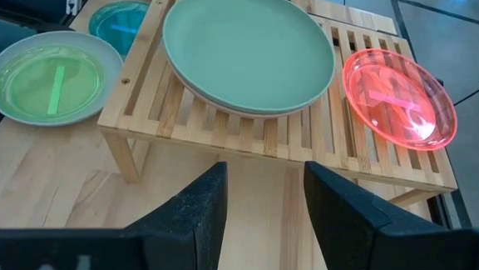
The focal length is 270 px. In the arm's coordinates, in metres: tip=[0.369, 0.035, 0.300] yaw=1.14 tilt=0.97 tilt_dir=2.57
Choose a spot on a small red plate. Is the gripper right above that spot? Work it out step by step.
Small red plate: pixel (399, 99)
Spot straight below the gripper: (204, 264)
Error right in the image ≈ 0.216 m
Error up in the image ≈ 0.172 m
Image right, in the arm's axes = (cos(yaw), sin(yaw)) = (cos(1.14), sin(1.14)) = (0.418, 0.909)
Image up, in the arm's axes = (-sin(yaw), cos(yaw)) = (-0.909, 0.418)
Move = error right × image right + error up × image up = 0.216 × (0.418, 0.909) + 0.172 × (-0.909, 0.418) = (-0.066, 0.268) m
Goal = tip + move = (0.369, 0.035) + (-0.066, 0.268) = (0.303, 0.303) m
Length of the move = √((-0.066)² + 0.268²) = 0.276 m
Lined up (within 0.02 m)? 0.276 ≥ 0.02, so no
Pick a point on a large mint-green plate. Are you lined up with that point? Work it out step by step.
Large mint-green plate: pixel (248, 45)
Spot straight below the gripper: (204, 264)
Error right in the image ≈ 0.013 m
Error up in the image ≈ 0.185 m
Image right, in the arm's axes = (cos(yaw), sin(yaw)) = (cos(1.14), sin(1.14)) = (0.418, 0.909)
Image up, in the arm's axes = (-sin(yaw), cos(yaw)) = (-0.909, 0.418)
Move = error right × image right + error up × image up = 0.013 × (0.418, 0.909) + 0.185 × (-0.909, 0.418) = (-0.163, 0.089) m
Goal = tip + move = (0.369, 0.035) + (-0.163, 0.089) = (0.206, 0.124) m
Length of the move = √((-0.163)² + 0.089²) = 0.186 m
Lined up (within 0.02 m)? 0.186 ≥ 0.02, so no
